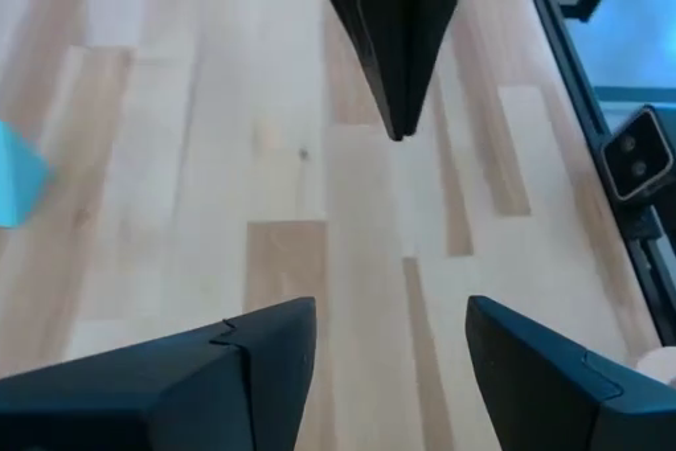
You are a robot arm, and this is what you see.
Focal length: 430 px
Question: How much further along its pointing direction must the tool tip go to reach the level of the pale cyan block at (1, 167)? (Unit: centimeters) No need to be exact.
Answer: The pale cyan block at (1, 167): 13 centimeters.

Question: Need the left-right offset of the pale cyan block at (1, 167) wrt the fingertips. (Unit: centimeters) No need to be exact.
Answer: 20 centimeters to the left or so.

